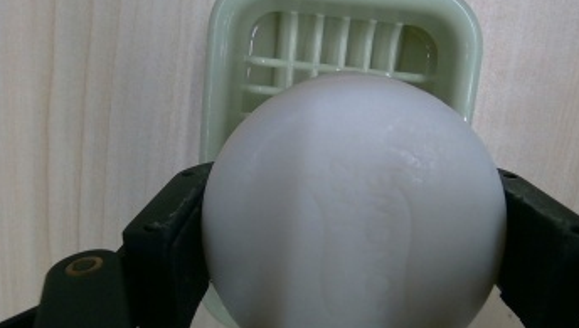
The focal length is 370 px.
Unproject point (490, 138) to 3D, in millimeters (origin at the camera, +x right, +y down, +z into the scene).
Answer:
(83, -10, 145)

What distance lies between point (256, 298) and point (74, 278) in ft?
0.107

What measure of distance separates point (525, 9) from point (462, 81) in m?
0.052

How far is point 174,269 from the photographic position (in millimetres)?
70

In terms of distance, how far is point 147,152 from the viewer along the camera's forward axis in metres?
0.155

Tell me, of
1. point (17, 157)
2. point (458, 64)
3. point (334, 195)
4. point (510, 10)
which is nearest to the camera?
point (334, 195)

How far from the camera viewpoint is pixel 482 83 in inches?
5.53

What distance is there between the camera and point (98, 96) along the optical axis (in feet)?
0.498

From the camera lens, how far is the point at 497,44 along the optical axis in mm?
137

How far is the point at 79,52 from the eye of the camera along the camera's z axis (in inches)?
5.85

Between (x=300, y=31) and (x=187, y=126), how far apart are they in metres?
0.061

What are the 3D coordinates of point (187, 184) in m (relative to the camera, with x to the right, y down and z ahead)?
(-0.023, 0.005, 0.084)

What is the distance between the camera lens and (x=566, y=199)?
0.484 ft

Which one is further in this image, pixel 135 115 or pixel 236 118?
pixel 135 115

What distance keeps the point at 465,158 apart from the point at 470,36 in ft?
0.190

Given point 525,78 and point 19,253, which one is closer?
point 525,78

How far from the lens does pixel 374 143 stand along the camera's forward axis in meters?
0.066

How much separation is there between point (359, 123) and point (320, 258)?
1.05 inches

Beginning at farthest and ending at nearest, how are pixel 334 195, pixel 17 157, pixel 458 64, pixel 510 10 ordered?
pixel 17 157
pixel 510 10
pixel 458 64
pixel 334 195

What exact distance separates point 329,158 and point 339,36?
7.2cm

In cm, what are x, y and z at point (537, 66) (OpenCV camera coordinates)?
(9.8, -3.9, 13.8)

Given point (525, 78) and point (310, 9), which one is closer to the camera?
point (310, 9)

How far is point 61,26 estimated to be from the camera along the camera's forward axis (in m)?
0.147
